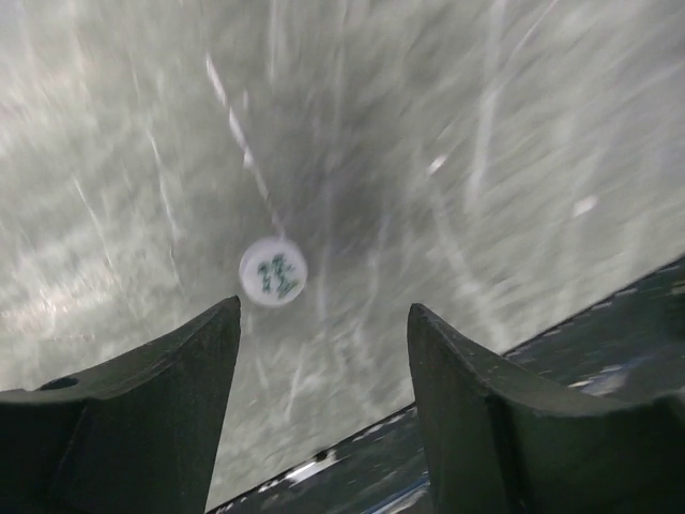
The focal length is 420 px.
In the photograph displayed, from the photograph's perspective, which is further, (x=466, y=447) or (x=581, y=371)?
(x=581, y=371)

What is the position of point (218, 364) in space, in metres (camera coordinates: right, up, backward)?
(-0.036, -0.031, -0.122)

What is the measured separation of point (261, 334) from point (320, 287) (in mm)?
38

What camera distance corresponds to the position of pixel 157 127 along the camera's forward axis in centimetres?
16.7

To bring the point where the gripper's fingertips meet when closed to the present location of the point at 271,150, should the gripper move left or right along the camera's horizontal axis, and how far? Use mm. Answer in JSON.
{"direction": "left", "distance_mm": 25}

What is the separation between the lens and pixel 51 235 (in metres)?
0.167

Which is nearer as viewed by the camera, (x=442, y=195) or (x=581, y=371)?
(x=442, y=195)

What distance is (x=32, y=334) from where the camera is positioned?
177mm

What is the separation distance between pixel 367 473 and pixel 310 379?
8.4 cm

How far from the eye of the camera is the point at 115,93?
158mm

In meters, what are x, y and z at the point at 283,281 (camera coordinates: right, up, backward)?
(-0.028, -0.010, -0.204)

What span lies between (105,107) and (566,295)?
272 mm

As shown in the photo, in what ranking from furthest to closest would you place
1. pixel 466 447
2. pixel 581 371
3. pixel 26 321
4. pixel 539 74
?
pixel 581 371 → pixel 539 74 → pixel 26 321 → pixel 466 447

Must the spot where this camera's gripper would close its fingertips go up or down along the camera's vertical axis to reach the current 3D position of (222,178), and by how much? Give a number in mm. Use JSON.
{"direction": "up", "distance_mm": 53}

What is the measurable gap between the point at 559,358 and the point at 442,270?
122mm

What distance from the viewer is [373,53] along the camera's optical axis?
183 millimetres

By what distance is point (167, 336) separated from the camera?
0.346 feet

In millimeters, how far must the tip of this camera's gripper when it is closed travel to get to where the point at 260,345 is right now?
76

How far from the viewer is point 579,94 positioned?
22.3 centimetres

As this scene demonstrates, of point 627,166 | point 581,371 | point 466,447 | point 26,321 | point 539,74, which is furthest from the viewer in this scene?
point 581,371

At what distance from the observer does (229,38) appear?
0.164 meters

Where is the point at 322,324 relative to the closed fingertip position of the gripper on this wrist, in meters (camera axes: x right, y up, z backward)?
(-0.004, -0.016, -0.070)

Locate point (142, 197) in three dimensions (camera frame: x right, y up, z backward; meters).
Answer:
(-0.082, 0.026, -0.173)

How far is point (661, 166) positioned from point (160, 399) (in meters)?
0.307

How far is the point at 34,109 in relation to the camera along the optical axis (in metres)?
0.152

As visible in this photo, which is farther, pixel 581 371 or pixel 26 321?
pixel 581 371

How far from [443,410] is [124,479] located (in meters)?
0.066
